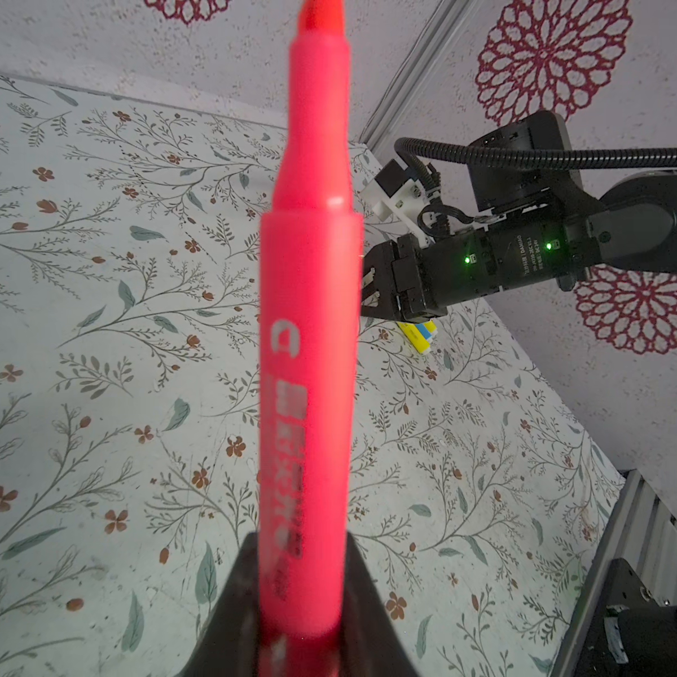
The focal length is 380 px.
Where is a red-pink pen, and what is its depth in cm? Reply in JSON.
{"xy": [312, 227], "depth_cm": 5.0}
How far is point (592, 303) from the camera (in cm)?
59.7
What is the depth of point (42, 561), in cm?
21.0
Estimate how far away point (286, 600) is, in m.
0.06
